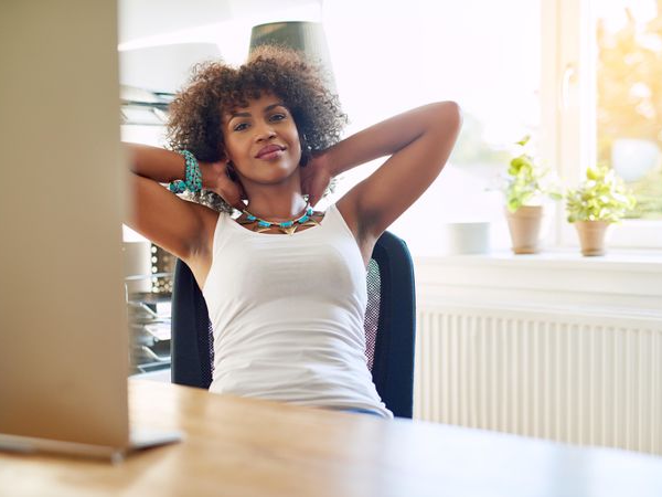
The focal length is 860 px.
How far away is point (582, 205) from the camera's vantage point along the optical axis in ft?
8.06

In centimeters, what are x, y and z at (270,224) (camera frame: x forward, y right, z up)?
(159, -11, 4)

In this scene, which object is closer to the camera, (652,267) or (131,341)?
(131,341)

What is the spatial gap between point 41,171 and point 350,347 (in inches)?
38.1

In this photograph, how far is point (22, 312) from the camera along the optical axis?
56 cm

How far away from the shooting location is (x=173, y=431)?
675mm

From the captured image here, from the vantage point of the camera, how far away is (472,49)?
2.88 metres

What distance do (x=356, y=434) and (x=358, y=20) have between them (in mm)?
2598

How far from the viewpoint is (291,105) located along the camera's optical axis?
5.97 feet

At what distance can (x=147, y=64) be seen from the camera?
7.94 feet

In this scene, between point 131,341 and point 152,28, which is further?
point 152,28

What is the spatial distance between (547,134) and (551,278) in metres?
0.52

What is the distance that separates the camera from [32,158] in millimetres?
551

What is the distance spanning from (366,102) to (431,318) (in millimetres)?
903

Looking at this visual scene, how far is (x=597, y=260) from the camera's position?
234 cm

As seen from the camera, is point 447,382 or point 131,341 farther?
point 447,382

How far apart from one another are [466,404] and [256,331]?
1.30 meters

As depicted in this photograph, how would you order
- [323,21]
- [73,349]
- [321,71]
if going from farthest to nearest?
[323,21] > [321,71] > [73,349]

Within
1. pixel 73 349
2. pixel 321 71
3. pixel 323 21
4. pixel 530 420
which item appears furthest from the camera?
pixel 323 21

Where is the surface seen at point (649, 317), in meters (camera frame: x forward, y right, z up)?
(2.19, 0.81, -0.17)

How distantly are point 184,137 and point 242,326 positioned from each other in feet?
1.79

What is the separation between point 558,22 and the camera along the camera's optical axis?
8.76 ft

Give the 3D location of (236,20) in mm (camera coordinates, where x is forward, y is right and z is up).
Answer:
(2833, -311, 751)
